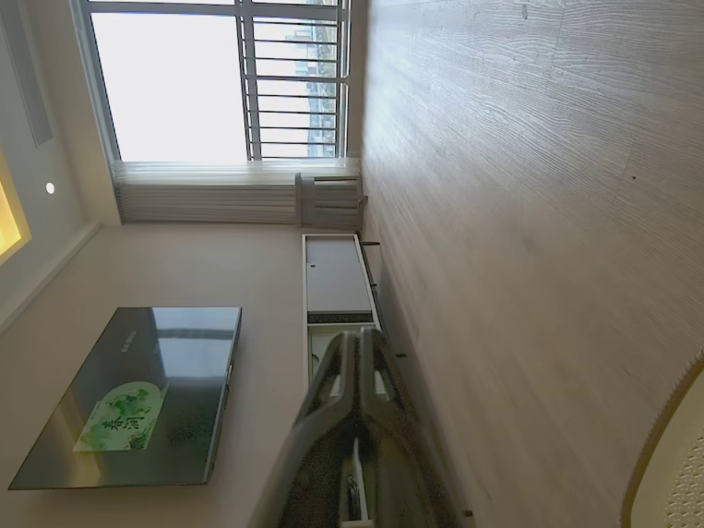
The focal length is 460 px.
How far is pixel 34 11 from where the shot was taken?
10.734 ft

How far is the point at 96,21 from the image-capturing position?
3.66 meters

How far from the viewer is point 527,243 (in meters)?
1.03

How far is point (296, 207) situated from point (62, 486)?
2.44 metres

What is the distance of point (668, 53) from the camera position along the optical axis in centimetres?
60.1

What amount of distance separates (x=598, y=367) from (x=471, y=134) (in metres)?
0.79

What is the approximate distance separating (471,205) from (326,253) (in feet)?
4.65

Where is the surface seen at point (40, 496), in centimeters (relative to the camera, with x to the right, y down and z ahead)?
(-117.4, 87.4, 168.2)

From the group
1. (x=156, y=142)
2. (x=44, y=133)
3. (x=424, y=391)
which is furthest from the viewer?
(x=156, y=142)

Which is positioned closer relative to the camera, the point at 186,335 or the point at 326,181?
the point at 186,335

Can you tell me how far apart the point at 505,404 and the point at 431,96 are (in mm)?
1161

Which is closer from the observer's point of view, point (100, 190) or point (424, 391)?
point (424, 391)

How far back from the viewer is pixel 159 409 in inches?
76.64

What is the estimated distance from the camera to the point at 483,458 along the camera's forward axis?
133.4 cm

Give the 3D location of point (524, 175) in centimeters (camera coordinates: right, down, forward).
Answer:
(38.7, -19.7, 102.4)

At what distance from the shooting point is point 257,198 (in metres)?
3.62

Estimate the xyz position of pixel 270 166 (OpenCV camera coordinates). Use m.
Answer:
(-0.663, -0.792, 3.745)

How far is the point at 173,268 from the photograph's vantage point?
313.4cm

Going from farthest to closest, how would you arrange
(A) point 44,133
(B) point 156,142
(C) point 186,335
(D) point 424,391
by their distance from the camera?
1. (B) point 156,142
2. (A) point 44,133
3. (C) point 186,335
4. (D) point 424,391

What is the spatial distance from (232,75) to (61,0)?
1.28 metres

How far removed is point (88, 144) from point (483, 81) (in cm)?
348.3

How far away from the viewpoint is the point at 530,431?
1.03 m

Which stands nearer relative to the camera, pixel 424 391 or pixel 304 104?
pixel 424 391
